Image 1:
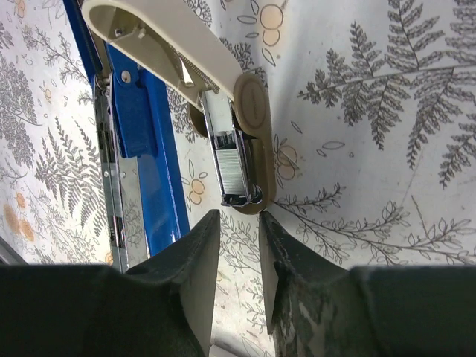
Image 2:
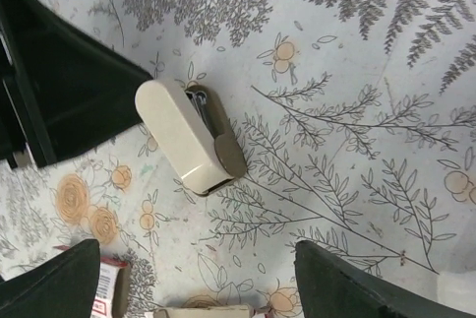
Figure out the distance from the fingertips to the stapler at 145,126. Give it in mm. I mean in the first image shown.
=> 73 mm
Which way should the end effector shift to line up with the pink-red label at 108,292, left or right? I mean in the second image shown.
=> left
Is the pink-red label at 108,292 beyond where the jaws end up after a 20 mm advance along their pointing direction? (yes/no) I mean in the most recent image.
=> yes
